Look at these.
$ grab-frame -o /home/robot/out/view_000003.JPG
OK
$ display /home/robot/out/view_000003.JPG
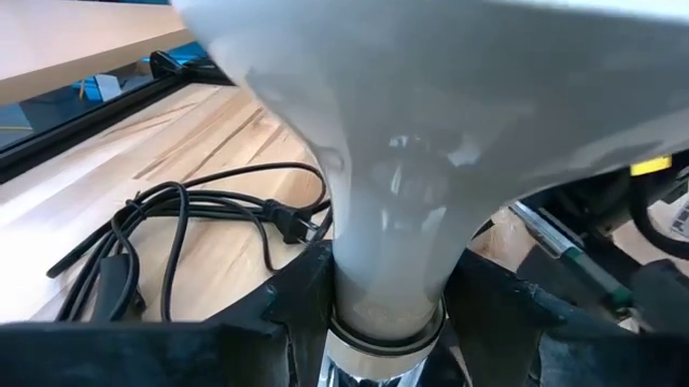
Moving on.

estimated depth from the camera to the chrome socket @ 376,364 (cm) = 9.4
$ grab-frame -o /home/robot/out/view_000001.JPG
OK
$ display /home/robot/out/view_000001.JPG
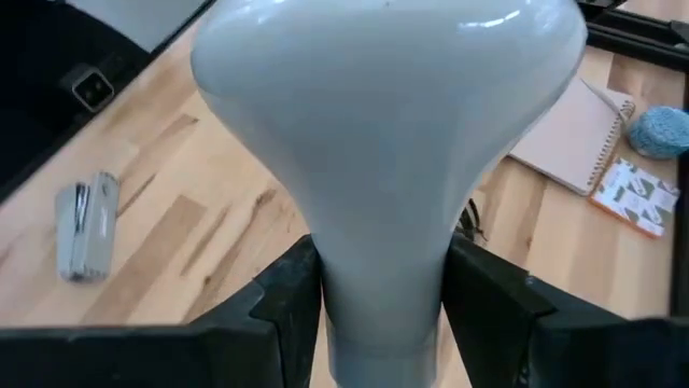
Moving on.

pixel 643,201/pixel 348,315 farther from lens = pixel 643,201
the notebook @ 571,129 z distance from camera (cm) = 46.6
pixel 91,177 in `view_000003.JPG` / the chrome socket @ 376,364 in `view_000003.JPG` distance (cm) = 38.0
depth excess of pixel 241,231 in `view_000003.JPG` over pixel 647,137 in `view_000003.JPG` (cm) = 23.4
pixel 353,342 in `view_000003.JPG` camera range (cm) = 9.4
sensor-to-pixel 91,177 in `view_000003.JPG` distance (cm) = 35.3
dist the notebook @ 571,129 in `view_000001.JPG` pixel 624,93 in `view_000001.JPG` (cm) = 13.0
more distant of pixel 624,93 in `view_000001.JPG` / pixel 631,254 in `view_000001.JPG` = pixel 624,93 in `view_000001.JPG`
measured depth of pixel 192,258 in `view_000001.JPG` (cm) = 39.0
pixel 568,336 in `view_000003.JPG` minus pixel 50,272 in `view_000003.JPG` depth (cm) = -19.0
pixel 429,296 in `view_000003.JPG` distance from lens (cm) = 8.6
